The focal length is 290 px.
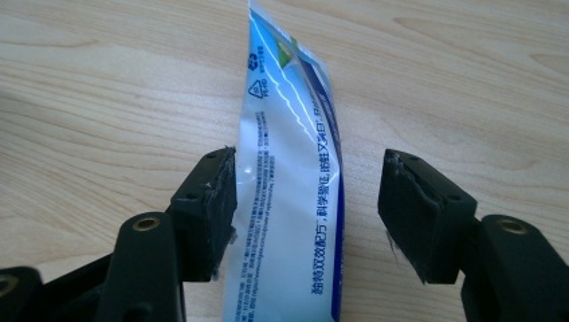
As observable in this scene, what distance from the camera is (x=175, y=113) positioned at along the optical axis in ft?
0.478

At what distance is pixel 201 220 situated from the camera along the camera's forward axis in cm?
7.0

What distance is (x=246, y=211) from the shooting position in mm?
99

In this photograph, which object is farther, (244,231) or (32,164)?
(32,164)

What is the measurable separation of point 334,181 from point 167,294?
6.7 centimetres

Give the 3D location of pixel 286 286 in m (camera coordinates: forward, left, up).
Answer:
(0.094, -0.001, -0.041)

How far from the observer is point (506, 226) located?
6.6cm

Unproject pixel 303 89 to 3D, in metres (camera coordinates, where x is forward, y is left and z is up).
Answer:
(0.108, -0.007, 0.026)

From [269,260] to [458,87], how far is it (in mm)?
131

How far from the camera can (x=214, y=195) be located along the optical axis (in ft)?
0.246

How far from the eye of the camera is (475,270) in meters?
0.065

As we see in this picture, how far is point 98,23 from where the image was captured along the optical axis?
160 mm

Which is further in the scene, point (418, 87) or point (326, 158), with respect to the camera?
point (418, 87)

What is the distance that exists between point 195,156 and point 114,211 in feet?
0.143

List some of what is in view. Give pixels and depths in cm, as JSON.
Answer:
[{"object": "toothpaste tube", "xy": [295, 201], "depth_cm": 10.3}]

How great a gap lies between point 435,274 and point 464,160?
8.7 cm

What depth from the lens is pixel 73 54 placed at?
0.155 metres

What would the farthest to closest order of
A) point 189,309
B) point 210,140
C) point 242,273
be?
point 210,140 → point 189,309 → point 242,273
